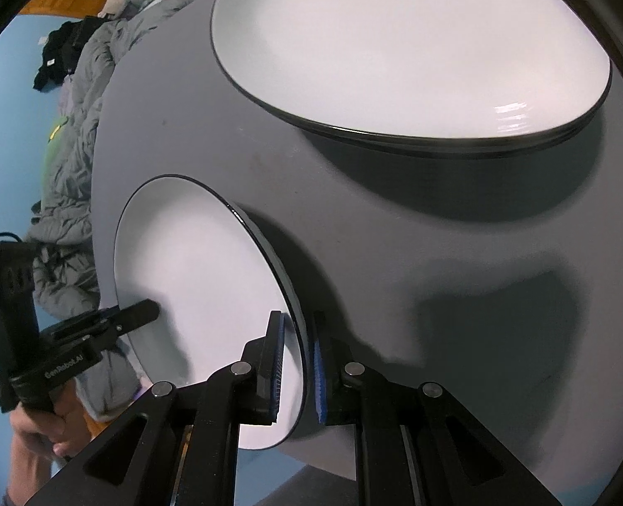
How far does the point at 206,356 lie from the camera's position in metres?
0.154

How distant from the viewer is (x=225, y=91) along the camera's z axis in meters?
0.120

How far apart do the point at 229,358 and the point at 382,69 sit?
17.5 cm

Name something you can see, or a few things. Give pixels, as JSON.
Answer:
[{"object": "grey-green quilt", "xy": [69, 154]}]

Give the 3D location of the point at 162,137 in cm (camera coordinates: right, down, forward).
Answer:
(-10.7, -8.5, 14.9)

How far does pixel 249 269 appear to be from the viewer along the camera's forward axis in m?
0.123

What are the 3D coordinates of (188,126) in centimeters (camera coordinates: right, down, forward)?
(-7.8, -8.2, 13.6)

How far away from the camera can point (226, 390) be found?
6.0 centimetres

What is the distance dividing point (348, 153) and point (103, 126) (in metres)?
0.302

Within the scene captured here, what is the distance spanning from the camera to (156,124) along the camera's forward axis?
151 mm

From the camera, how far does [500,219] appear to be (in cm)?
7.7

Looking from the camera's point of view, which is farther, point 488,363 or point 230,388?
point 488,363

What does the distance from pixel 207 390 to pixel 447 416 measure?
0.218 feet

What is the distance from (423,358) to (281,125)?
0.124 metres

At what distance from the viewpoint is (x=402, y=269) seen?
0.320 ft

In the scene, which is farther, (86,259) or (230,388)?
(86,259)

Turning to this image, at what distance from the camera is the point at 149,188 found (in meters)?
0.116

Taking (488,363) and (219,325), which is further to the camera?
(219,325)
